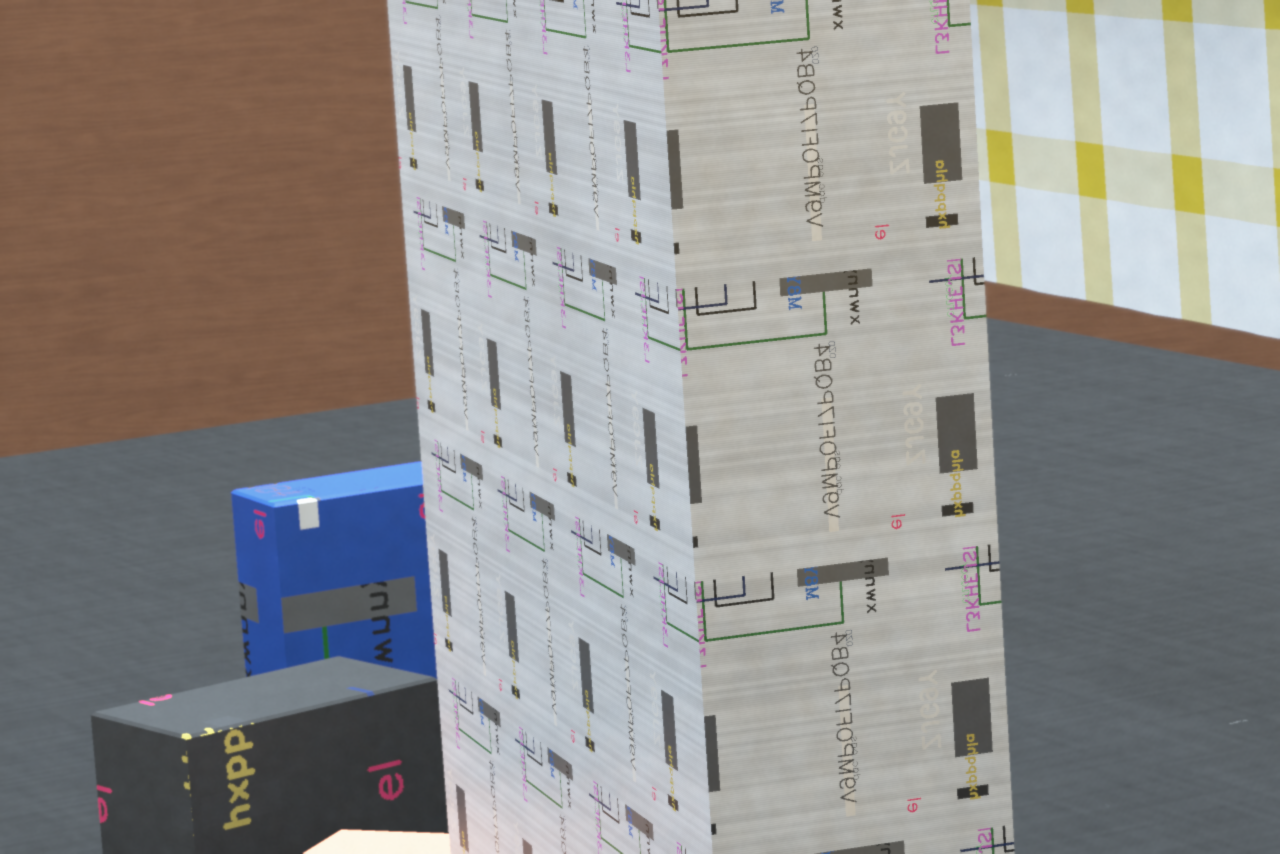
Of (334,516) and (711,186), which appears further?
(334,516)

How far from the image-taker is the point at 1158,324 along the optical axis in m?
4.250

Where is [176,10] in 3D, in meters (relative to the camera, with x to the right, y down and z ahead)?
(-0.418, -0.375, 4.061)

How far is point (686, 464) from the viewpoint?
78.7cm

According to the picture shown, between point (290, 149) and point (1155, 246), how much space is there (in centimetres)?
299.5

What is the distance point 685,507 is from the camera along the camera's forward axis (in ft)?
2.592

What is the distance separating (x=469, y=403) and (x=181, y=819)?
0.703ft

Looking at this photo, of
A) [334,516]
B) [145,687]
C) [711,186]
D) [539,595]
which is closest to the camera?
[711,186]

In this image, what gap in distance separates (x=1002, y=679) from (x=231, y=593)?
70.0 centimetres

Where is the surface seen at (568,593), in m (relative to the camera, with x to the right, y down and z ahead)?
(-0.014, 0.032, 0.869)

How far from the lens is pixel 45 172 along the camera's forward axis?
4.065m

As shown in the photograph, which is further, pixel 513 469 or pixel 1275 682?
pixel 1275 682

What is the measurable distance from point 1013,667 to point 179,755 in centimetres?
30.1

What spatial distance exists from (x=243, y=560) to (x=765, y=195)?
1.674ft

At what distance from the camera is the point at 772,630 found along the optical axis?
0.795m

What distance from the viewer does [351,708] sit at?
3.679 feet

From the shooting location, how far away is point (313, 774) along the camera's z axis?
1116 millimetres

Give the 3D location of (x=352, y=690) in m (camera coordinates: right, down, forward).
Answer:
(-0.072, 0.066, 1.128)

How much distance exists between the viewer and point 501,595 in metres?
0.917

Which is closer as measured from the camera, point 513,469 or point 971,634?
point 971,634

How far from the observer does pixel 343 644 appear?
1259mm

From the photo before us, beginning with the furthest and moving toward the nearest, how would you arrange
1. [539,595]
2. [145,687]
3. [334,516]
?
[145,687]
[334,516]
[539,595]

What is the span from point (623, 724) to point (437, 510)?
5.12 inches
